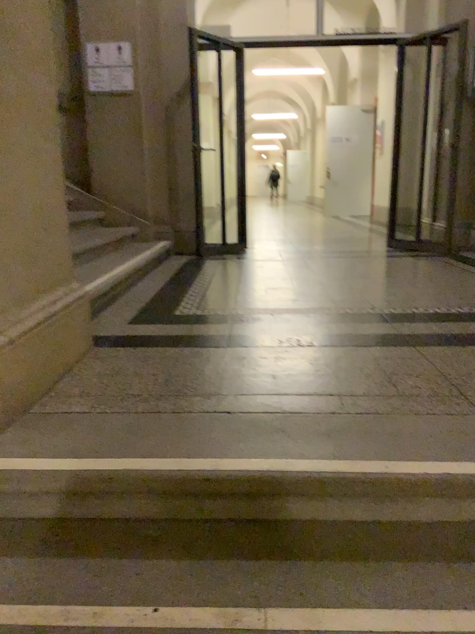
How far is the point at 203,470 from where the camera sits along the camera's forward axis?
1289mm

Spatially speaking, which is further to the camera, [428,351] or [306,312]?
[306,312]

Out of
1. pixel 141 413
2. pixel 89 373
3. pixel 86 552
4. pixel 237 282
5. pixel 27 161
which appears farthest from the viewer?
pixel 237 282

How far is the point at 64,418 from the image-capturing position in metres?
1.60

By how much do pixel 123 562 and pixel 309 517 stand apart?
1.53ft

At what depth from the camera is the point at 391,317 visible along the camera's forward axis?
8.95 ft

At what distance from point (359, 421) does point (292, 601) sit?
1.94 feet

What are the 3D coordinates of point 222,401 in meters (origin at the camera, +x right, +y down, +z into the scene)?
(-0.04, 0.29, 1.69)

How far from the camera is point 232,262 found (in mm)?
4582

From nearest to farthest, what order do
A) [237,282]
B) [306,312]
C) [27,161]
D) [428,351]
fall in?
[27,161], [428,351], [306,312], [237,282]

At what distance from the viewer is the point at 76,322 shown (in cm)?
213

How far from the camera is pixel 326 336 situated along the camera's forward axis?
7.89ft

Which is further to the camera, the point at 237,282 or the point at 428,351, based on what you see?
the point at 237,282

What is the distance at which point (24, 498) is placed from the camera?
135cm

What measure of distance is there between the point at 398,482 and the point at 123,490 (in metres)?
0.68

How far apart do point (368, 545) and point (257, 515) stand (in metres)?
0.28

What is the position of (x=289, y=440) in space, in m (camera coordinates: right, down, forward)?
(0.14, 0.36, 1.43)

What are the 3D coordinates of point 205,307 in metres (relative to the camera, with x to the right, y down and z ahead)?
(-0.18, -0.02, 3.06)

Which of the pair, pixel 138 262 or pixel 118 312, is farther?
pixel 138 262

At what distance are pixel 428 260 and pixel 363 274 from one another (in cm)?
82

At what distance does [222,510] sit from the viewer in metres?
1.36

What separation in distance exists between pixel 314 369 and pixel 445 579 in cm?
93

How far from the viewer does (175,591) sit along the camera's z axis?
3.64 ft
